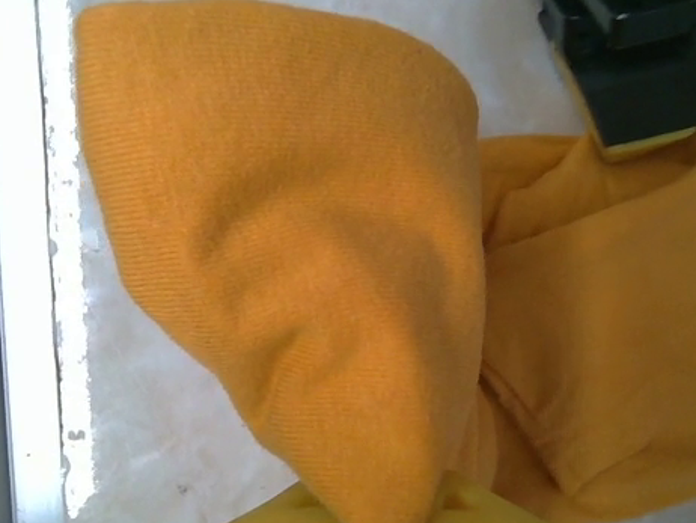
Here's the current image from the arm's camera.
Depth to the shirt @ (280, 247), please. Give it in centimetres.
In this image, the depth of the shirt @ (280, 247) is roughly 6.8 cm.
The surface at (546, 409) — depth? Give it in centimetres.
The distance between the lens and the surface at (546, 409) is 24.2 cm.
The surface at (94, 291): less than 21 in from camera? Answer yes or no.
Yes
